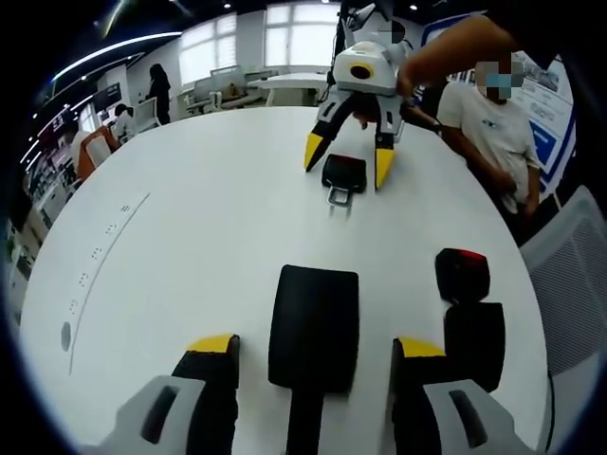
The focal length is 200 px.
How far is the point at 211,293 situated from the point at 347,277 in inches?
4.08

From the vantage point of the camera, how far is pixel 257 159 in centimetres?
27.6

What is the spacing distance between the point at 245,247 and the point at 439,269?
170mm

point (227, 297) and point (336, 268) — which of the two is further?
point (336, 268)

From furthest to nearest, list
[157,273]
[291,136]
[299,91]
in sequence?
[299,91] > [291,136] > [157,273]

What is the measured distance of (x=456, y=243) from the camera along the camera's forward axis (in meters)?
0.192

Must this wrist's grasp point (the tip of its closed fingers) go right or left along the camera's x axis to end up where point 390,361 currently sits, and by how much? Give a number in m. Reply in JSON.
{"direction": "right", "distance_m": 0.050}

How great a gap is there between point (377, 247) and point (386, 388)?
121 millimetres

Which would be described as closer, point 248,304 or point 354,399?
point 354,399

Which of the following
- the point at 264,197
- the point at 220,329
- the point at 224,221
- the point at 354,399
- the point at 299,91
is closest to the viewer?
the point at 354,399

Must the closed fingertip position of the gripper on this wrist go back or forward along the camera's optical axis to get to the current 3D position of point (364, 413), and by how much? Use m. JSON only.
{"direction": "back", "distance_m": 0.024}

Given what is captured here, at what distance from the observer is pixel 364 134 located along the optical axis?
38.0 cm

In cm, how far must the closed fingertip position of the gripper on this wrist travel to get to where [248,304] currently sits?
5.8

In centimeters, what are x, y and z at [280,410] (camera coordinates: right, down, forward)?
(-2.0, 10.3, 9.2)

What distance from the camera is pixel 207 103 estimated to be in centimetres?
219.1

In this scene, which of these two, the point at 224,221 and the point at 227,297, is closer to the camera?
the point at 227,297

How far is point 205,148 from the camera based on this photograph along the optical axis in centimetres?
31.2

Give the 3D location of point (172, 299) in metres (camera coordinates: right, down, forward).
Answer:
(-0.116, 0.045, 0.133)

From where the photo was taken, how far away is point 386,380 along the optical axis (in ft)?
0.351

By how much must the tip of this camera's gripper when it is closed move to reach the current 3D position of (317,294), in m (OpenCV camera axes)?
(-0.001, -0.029, 0.002)

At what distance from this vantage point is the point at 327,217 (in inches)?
7.91

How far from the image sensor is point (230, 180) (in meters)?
0.238

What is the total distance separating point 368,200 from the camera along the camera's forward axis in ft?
0.736

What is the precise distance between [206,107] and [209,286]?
333.4 centimetres

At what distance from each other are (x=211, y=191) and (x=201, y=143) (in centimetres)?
20.5

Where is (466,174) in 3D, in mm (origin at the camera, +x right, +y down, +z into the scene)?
(330, -149, 324)

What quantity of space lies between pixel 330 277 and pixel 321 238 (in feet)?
0.210
